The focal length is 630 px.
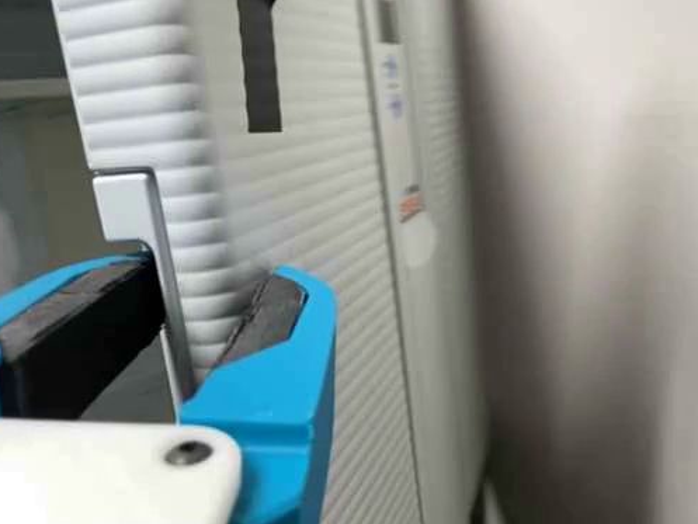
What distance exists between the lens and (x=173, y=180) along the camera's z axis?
118 mm

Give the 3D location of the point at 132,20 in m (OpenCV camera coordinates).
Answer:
(-0.038, -0.043, 0.114)

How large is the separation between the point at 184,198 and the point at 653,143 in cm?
29.2

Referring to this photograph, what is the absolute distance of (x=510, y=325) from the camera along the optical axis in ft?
1.23

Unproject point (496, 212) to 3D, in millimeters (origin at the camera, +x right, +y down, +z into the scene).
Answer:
(87, -29, 369)

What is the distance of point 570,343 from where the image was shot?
0.37 metres

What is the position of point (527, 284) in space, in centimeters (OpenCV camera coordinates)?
(10.6, 1.3, 37.2)

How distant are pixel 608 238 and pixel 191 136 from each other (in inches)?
11.57

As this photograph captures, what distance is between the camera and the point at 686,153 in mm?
326

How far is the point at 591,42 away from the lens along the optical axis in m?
0.33

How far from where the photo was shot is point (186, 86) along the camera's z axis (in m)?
0.12

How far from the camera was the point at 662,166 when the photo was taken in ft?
1.09

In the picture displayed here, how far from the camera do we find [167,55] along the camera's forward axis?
114 millimetres

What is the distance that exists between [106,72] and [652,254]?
31.4cm

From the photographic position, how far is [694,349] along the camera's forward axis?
350 mm
